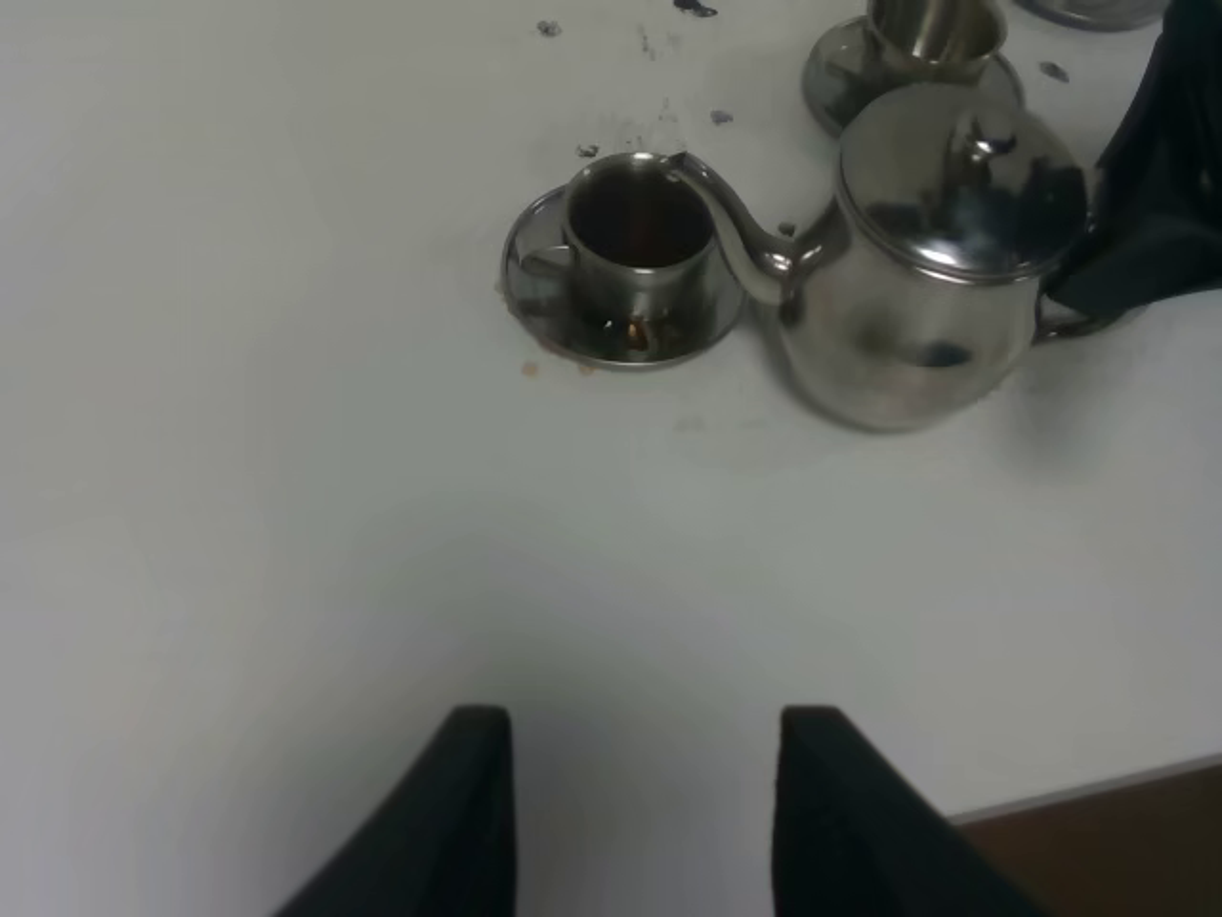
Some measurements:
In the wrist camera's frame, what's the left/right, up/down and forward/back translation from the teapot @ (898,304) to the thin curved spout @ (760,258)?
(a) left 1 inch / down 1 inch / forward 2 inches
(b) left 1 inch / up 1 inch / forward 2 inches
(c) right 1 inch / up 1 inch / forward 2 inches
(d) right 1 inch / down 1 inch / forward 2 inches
b
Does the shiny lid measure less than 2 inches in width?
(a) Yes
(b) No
b
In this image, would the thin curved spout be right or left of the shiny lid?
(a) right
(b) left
b
